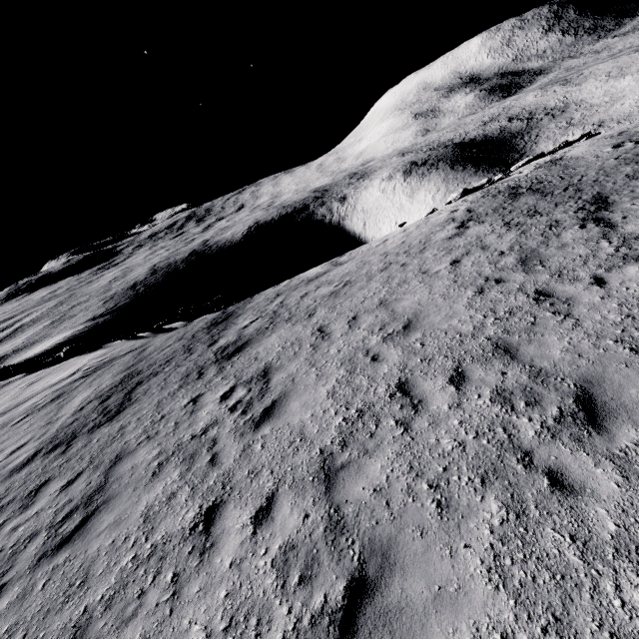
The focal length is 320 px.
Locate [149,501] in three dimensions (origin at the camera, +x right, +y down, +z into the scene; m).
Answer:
(-3.29, 3.52, 6.18)

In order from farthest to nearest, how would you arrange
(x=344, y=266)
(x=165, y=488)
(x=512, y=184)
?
(x=512, y=184) > (x=344, y=266) > (x=165, y=488)

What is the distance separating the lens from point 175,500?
596 cm

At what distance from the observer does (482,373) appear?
5898 millimetres

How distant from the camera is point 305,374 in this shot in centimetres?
805

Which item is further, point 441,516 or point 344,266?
point 344,266

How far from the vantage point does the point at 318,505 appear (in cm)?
482

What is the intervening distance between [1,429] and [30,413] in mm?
1025

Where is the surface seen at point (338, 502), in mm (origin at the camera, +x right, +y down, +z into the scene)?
(289, 2715, 4734)

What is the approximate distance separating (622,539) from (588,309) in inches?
180

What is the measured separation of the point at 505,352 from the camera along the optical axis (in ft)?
20.2

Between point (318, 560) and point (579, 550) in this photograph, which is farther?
point (318, 560)

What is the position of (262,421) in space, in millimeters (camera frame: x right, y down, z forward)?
(-1267, 2258, 7051)

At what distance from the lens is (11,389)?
17625 mm

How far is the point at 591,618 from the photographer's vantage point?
2.88m

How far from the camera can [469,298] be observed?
8.35 meters

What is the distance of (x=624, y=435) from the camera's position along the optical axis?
410 cm

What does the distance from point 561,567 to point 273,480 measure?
13.1ft

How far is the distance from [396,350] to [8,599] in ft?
27.5

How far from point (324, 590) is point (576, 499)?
10.3 ft

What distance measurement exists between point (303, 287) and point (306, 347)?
583cm

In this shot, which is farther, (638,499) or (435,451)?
(435,451)

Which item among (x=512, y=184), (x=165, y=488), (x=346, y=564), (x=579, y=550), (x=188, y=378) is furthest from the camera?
(x=512, y=184)
